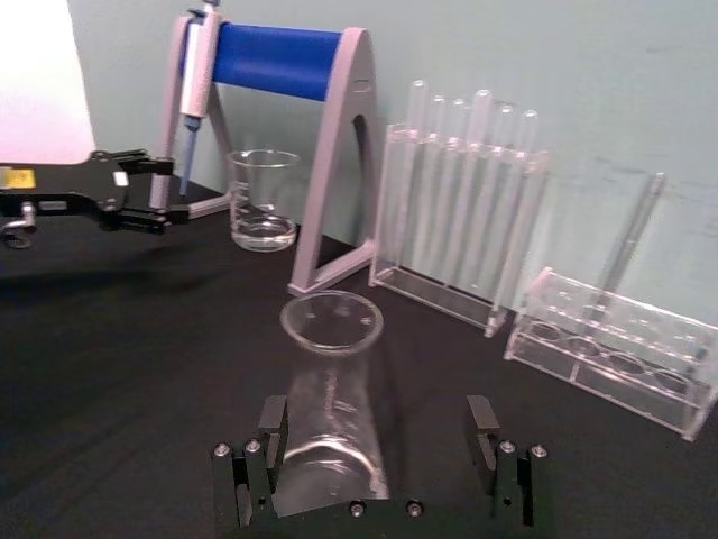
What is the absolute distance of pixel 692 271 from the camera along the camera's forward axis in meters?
0.39

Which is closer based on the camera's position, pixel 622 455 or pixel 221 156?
pixel 622 455

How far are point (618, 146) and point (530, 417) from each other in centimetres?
25.2

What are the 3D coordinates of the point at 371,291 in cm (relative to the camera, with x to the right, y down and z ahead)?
(1.8, 2.5, 51.6)

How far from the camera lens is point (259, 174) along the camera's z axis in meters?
0.54

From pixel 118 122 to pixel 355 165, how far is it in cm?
63.9

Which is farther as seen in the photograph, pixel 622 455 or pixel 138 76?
pixel 138 76

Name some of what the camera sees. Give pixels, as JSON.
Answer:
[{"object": "flask", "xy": [332, 418]}]

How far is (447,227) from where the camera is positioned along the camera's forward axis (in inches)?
20.59

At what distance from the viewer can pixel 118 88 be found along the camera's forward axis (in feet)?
2.88

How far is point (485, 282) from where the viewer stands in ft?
1.71

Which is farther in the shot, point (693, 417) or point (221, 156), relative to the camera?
point (221, 156)

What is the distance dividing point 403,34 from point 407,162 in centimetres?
14.4

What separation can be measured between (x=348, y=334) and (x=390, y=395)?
16.3cm

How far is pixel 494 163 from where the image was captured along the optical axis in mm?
455

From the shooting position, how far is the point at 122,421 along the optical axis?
31.9cm

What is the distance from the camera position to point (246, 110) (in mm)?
684

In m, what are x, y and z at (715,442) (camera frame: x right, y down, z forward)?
(0.286, 0.138, 0.350)
